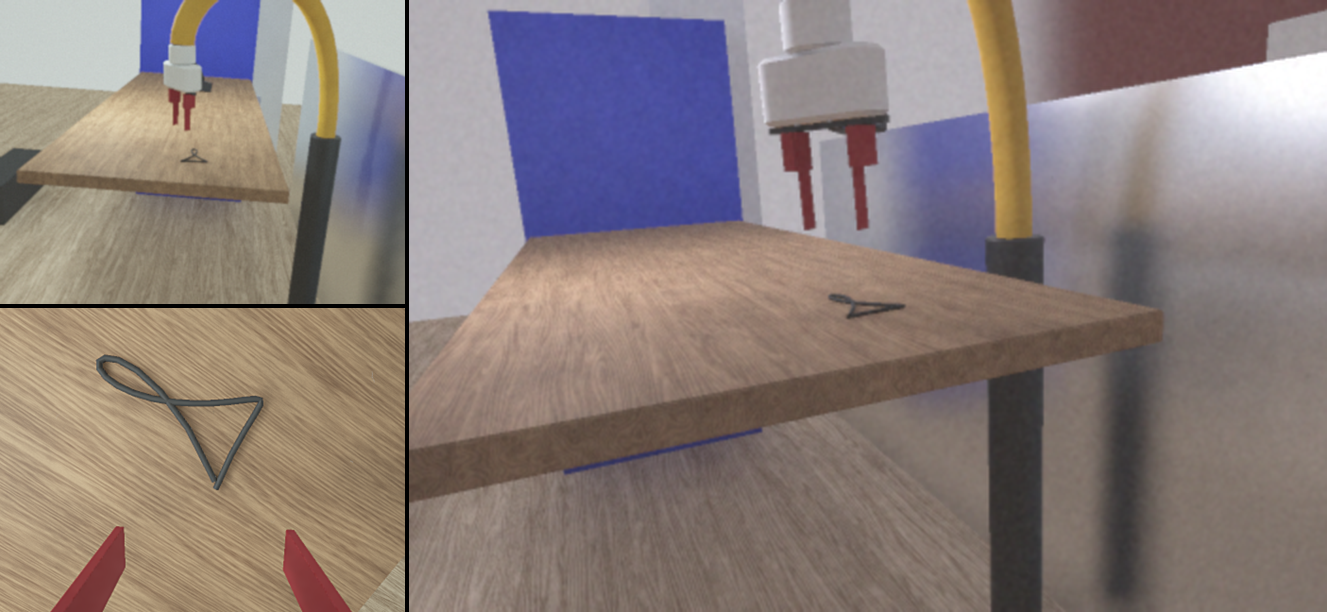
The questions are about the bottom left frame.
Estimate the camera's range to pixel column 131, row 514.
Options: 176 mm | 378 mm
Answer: 176 mm
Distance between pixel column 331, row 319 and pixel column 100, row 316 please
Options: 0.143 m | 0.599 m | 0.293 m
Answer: 0.143 m
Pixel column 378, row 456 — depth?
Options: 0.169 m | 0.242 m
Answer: 0.169 m
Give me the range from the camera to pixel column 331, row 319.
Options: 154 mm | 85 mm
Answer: 154 mm
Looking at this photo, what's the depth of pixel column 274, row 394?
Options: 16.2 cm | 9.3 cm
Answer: 16.2 cm
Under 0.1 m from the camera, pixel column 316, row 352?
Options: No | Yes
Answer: No
